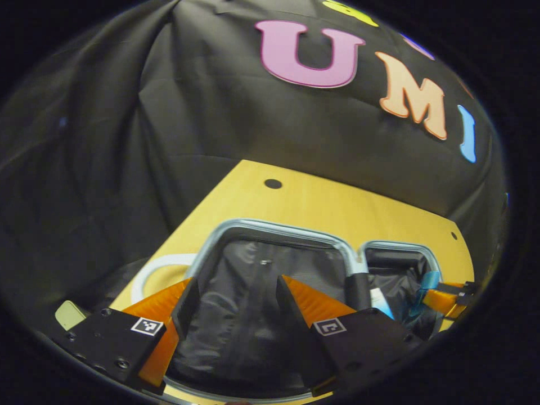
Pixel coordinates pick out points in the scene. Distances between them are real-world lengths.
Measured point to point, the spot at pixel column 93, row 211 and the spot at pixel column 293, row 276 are 69 cm apart.
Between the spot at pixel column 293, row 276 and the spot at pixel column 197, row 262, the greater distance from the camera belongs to the spot at pixel column 293, row 276.
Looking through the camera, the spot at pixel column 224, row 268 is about 24 cm away.
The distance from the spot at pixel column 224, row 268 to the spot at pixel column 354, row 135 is 56 cm.
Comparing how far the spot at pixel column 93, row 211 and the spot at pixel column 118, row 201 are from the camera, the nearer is the spot at pixel column 93, row 211.
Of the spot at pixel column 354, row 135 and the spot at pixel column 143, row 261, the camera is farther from the spot at pixel column 143, row 261.
